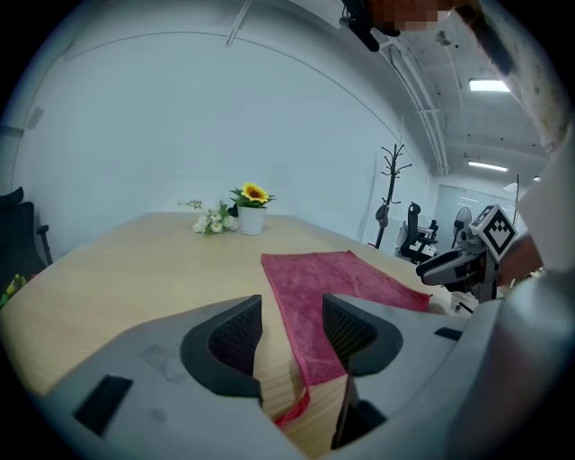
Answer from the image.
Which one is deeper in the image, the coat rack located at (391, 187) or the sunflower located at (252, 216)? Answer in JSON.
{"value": "coat rack"}
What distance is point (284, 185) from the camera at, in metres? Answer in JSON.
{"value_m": 0.98}
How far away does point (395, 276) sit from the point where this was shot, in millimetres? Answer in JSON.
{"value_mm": 281}
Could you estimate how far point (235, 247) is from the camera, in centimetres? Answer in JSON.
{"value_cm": 35}
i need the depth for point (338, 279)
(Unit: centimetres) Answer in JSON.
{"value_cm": 25}
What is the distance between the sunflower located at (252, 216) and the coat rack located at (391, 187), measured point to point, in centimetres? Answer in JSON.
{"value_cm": 161}
